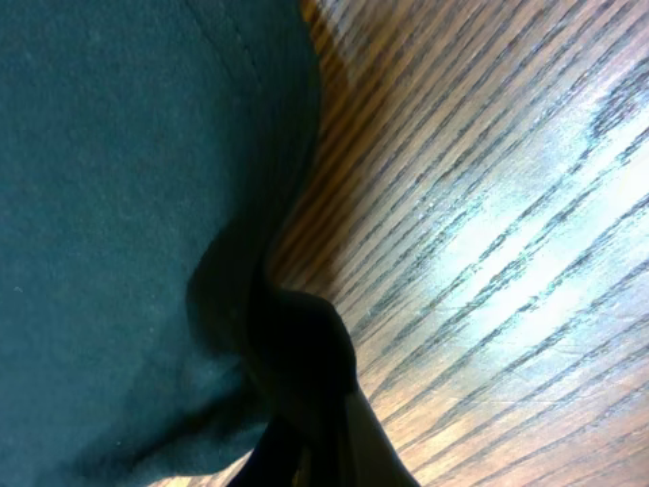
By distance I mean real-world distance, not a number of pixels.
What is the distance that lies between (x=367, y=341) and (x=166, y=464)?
0.10 m

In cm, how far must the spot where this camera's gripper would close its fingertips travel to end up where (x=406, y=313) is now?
3.0

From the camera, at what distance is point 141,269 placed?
11.3 centimetres

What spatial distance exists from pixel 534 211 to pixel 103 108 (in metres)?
0.09

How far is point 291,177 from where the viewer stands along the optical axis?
0.09 meters

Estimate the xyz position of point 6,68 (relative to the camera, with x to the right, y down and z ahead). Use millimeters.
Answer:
(-65, -36, 88)

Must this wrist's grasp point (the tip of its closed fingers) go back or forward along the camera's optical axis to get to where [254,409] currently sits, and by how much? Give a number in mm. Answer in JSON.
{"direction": "forward", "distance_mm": 36}

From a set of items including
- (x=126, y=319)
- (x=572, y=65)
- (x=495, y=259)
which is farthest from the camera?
(x=126, y=319)

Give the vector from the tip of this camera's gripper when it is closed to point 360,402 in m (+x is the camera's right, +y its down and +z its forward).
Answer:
(0.007, -0.006, -0.016)

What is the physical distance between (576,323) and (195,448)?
124 millimetres

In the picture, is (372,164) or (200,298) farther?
(200,298)

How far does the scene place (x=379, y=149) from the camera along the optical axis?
8.7 cm

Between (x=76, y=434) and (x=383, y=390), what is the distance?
0.12 meters

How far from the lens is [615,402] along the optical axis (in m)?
0.11

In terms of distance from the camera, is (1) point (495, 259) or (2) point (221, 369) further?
(2) point (221, 369)

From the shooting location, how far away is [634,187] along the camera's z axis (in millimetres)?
84

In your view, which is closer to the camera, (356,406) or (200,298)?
(356,406)

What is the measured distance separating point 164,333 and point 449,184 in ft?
0.29

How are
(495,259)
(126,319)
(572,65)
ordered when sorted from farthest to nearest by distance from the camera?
1. (126,319)
2. (495,259)
3. (572,65)

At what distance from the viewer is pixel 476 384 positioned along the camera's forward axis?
0.387ft

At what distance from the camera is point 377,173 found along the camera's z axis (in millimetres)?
90

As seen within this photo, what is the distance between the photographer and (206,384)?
133 millimetres

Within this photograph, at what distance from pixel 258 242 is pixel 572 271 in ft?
0.23

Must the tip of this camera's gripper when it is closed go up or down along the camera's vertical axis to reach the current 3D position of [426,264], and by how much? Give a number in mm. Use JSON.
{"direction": "up", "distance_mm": 30}

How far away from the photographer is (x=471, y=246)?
96 mm

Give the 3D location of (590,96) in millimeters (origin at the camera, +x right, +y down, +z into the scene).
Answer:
(47, -26, 76)

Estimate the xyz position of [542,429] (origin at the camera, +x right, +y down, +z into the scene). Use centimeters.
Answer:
(6.2, 5.3, 12.3)
